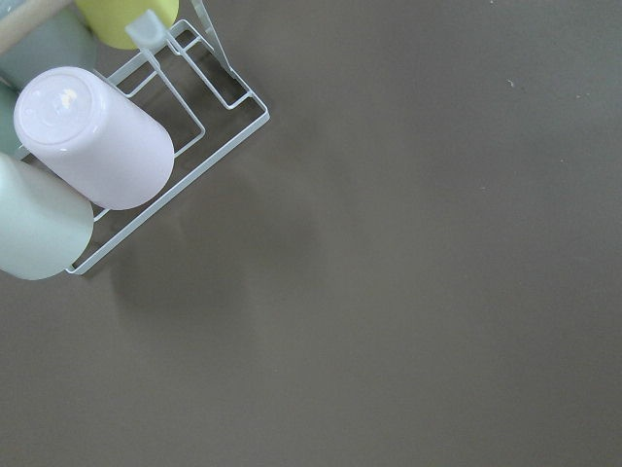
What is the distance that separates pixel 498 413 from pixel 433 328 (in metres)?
0.082

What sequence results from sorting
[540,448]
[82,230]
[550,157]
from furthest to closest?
[550,157]
[540,448]
[82,230]

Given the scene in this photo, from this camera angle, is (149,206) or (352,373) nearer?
(352,373)

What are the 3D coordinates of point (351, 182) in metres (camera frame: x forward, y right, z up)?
(0.408, 0.036, 0.049)

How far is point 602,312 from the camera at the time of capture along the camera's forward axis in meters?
0.372

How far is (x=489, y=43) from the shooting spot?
42.8cm

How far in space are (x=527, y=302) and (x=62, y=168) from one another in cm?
35.9

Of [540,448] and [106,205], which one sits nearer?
[106,205]

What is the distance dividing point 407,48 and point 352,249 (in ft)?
0.664

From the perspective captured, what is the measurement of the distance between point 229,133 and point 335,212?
0.125 meters

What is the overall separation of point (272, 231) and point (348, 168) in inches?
3.51

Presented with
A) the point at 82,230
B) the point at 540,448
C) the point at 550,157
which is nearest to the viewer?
the point at 82,230

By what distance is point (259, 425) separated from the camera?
37.1 centimetres

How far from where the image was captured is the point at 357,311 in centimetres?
38.5

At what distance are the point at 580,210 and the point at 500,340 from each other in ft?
0.439

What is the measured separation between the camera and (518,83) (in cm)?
41.8

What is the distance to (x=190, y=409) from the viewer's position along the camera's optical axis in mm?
377

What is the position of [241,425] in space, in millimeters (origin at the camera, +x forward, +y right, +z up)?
(372, -58, -156)

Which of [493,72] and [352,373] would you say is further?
[493,72]

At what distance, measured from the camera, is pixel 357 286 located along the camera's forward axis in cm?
38.9

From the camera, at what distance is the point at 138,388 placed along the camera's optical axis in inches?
15.08

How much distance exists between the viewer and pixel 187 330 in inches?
15.37

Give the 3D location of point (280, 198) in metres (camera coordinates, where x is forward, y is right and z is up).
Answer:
(0.409, -0.028, 0.034)
